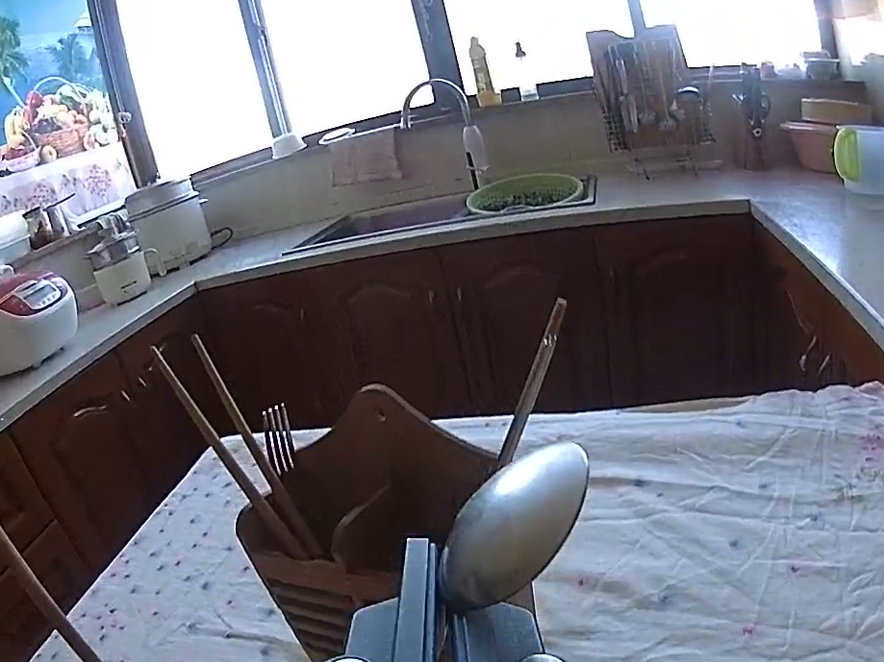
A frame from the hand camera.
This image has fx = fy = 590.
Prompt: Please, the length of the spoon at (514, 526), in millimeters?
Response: 38 mm.

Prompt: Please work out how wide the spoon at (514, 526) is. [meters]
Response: 0.019 m.

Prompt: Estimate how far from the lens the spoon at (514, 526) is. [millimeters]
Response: 100 mm.

